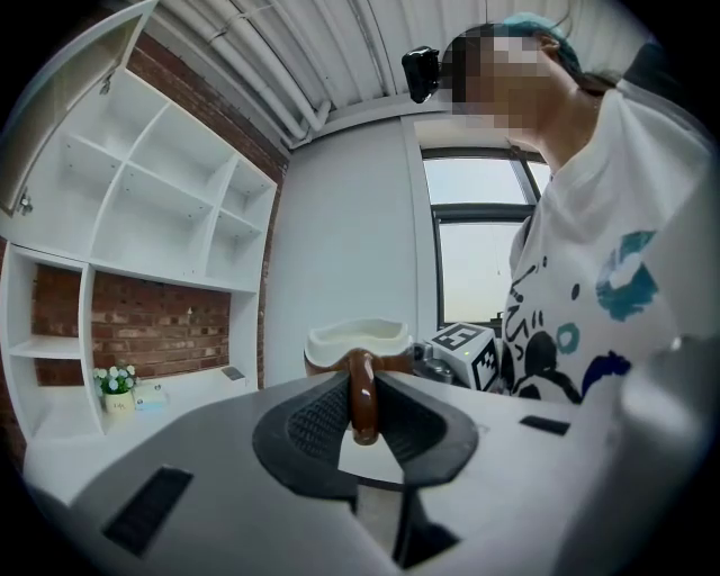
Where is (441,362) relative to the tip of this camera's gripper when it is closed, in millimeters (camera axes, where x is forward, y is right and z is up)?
(60, 82, -32)

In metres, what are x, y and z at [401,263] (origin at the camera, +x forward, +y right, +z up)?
(0.931, 0.223, 0.129)

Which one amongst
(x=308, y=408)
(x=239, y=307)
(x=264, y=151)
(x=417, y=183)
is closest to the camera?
(x=308, y=408)

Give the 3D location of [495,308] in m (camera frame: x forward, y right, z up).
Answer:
(0.995, 0.932, -0.154)

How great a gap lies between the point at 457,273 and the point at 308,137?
163.2 cm

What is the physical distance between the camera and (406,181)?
995 millimetres

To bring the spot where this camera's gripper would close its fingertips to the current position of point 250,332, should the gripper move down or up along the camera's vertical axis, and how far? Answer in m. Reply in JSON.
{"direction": "down", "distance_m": 0.183}

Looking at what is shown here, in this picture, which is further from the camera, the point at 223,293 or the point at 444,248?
the point at 444,248

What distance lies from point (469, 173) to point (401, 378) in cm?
176.1

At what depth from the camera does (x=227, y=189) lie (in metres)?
0.785

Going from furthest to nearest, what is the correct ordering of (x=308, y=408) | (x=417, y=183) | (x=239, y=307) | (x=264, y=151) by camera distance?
(x=264, y=151) → (x=417, y=183) → (x=239, y=307) → (x=308, y=408)

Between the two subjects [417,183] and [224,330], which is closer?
[224,330]

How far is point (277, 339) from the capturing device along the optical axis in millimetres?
1127

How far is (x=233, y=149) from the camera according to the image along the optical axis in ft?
1.883

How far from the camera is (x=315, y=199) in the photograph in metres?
1.201

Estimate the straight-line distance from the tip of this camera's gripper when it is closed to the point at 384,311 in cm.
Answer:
82.6

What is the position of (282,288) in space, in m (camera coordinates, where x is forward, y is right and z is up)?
(1.167, -0.568, -0.013)

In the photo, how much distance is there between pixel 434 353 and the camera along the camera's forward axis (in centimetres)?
18.6

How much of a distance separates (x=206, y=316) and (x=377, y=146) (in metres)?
1.660

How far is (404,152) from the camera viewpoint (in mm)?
1037

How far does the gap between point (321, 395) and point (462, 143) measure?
2014 mm

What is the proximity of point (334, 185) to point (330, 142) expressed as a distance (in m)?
0.597

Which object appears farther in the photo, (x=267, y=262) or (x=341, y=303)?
(x=267, y=262)

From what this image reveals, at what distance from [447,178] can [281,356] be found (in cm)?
193.7

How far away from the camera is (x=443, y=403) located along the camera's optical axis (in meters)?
0.060

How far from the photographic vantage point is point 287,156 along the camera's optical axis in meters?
1.379

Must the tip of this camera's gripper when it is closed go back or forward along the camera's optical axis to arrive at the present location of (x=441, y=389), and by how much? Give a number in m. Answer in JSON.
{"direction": "back", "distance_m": 0.037}
